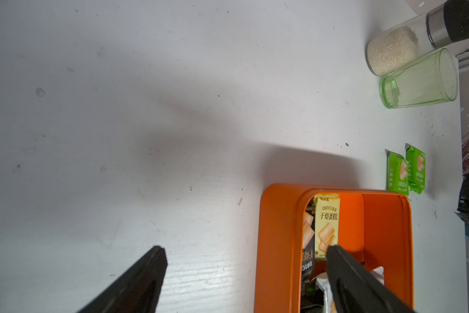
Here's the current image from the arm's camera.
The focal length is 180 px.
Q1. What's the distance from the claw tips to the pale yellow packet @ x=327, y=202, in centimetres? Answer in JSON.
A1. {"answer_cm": 14.9}

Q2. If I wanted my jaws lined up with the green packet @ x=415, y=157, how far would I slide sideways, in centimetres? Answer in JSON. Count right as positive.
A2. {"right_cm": 32.0}

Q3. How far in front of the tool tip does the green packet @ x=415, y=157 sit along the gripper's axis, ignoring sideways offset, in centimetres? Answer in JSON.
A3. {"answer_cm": 23.1}

